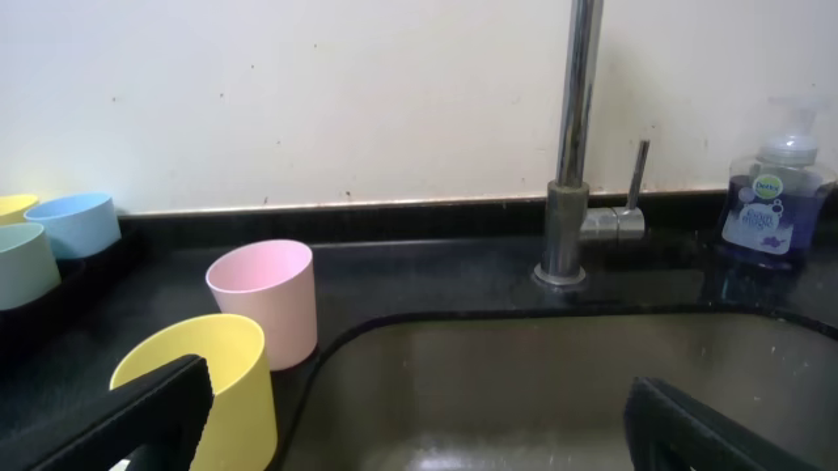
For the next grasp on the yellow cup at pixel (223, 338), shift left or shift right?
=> left
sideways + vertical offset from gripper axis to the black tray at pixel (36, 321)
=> left: 34 centimetres, down: 17 centimetres
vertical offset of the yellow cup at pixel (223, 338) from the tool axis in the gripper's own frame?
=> down: 11 centimetres
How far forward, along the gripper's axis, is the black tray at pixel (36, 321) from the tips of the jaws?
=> approximately 22 centimetres
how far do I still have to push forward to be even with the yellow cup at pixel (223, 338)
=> approximately 13 centimetres
